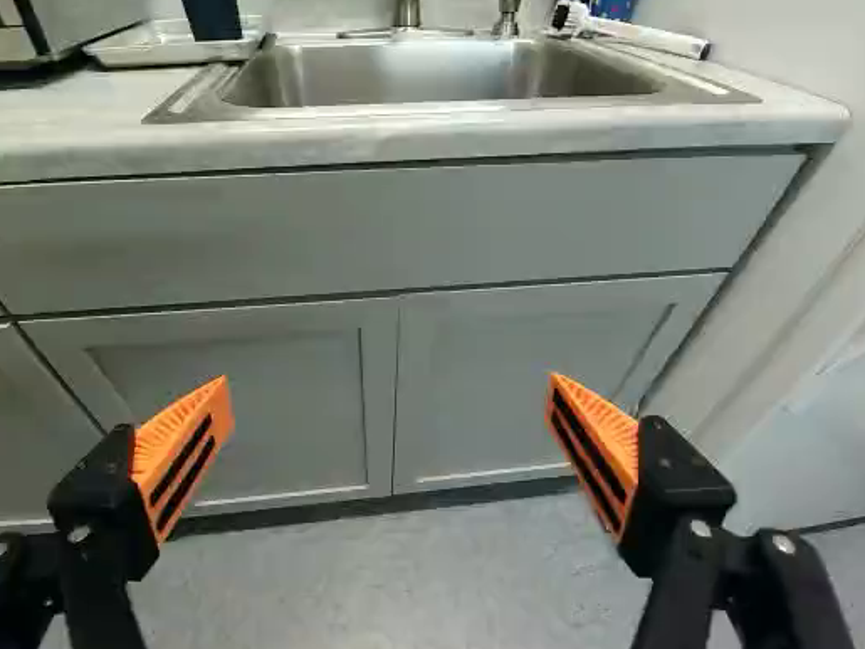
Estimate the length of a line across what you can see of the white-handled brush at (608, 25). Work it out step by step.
True size ≈ 26.1 cm
Edge pixels: (551, 16), (710, 42)
Size in the image = √((710 − 551)² + (42 − 16)²) = 161 px
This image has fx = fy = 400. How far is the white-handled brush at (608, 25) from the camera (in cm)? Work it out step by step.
Depth = focal length × true size / size in the image = 400 × 26.1 / 161 = 64.8 cm
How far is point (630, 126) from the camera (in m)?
0.399
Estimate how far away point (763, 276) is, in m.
0.553
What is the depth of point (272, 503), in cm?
83.6
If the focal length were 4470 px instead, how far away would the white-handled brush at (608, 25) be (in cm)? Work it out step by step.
Depth = focal length × true size / size in the image = 4470 × 26.1 / 161 = 724.6 cm
